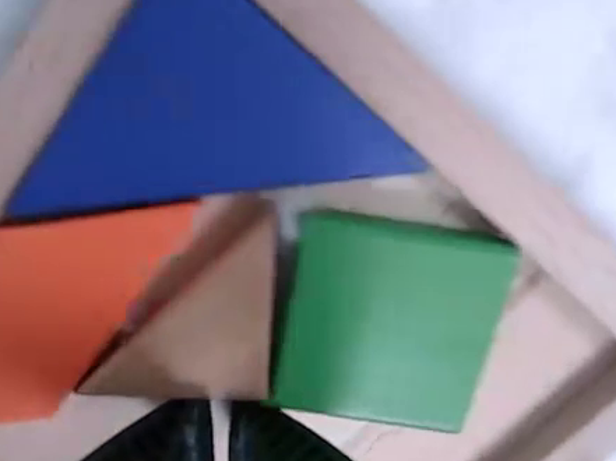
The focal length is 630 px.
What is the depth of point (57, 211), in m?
0.104
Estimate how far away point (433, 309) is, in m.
0.112
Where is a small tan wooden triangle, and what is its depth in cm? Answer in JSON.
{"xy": [203, 337], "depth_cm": 11.6}
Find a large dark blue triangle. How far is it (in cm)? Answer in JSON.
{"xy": [211, 104], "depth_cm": 9.7}
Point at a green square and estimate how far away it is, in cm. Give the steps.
Pixel: (391, 323)
Edge pixels: (275, 303), (493, 337)
Apparent size = sqrt((493 - 275)^2 + (337 - 303)^2) = 221 px
True size: about 4.0 cm
Depth = focal length * true size / apparent size = 630 * 4.0 / 221 = 11.4 cm
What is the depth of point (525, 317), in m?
0.117
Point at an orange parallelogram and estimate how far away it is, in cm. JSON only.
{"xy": [30, 323], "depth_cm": 11.1}
